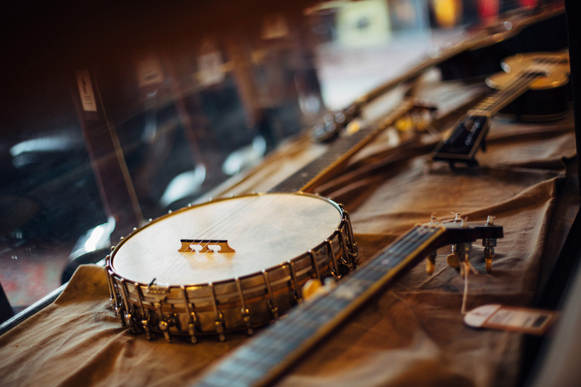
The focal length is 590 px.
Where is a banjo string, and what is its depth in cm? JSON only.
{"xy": [219, 231], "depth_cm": 77.2}
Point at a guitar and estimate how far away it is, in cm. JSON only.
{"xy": [445, 54], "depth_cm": 142.9}
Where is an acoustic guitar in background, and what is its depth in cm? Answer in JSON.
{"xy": [511, 100], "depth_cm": 106.6}
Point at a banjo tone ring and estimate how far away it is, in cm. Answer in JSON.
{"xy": [229, 293], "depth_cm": 65.3}
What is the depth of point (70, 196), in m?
0.959
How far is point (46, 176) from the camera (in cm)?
91.7
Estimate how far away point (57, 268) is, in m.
0.932
